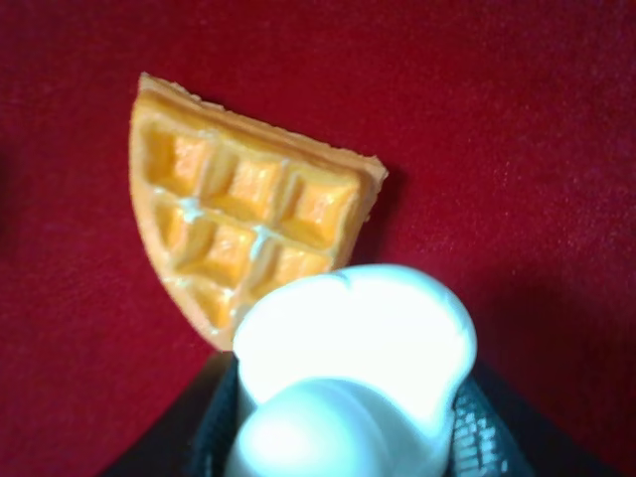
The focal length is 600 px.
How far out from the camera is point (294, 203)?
196mm

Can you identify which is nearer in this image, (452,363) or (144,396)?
(452,363)

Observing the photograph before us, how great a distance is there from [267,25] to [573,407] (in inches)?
7.21

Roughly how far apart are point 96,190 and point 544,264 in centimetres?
16.9

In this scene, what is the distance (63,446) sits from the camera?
0.811ft

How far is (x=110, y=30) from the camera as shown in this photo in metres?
0.215

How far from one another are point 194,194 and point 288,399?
115 millimetres

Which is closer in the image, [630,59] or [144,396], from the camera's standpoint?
[630,59]

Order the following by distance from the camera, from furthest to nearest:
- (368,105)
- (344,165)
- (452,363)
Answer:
(368,105)
(344,165)
(452,363)

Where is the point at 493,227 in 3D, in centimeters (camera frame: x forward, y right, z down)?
(22.2, 6.5, -0.6)

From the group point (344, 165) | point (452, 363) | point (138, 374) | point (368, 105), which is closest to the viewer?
point (452, 363)

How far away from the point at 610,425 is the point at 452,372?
0.567 ft

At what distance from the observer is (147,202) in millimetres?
191

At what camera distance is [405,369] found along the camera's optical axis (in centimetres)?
9.6

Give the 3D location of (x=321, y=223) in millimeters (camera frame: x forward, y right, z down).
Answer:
(197, 2, -6)

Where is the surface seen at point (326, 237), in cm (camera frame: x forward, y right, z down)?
(19.3, 0.3, -0.2)

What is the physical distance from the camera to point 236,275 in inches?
7.69

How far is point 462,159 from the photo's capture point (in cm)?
21.8

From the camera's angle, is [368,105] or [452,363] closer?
[452,363]

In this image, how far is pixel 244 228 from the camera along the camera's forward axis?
192 millimetres

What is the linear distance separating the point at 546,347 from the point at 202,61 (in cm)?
16.6

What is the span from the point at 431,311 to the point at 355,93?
13.4cm

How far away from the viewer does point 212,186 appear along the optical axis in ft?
0.630
